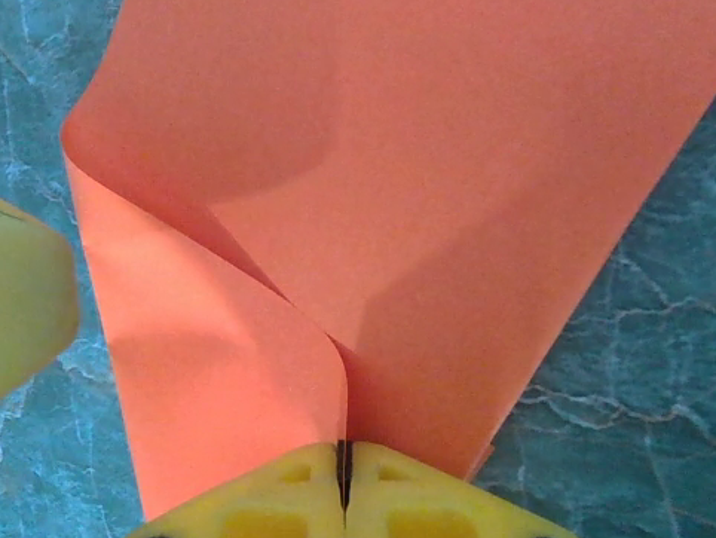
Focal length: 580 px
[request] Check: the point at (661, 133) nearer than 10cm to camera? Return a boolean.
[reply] true
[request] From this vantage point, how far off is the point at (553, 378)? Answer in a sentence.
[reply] It's 8.0cm away.
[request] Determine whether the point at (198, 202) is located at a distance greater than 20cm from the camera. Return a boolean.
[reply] false
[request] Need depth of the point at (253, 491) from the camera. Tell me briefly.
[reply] Somewhere near 7.5cm.
